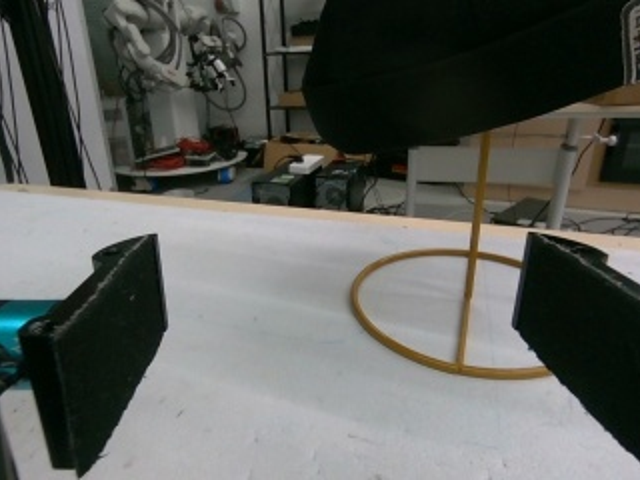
Query: What depth would a depth sensor at the camera report for the spot at pixel (449, 403)?
Result: Approximately 21.8 cm.
Query: What depth would a depth sensor at the camera report for the cap at pixel (471, 65)?
Result: Approximately 17.1 cm.
Query: Given the spot at pixel (227, 251) and the spot at pixel (393, 81), return the one closer to the camera.
Result: The spot at pixel (393, 81).
Query: I want to know how far the spot at pixel (305, 299) is from the camera.
Result: Approximately 31.2 cm.
